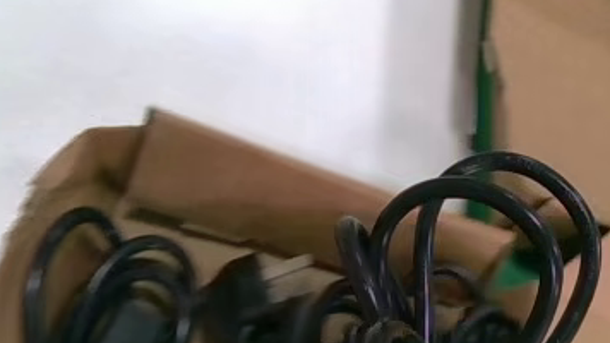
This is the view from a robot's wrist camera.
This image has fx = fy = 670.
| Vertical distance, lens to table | 30.9 cm. |
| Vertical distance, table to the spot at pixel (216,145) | 5.7 cm. |
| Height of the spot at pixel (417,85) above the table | 0.0 cm. |
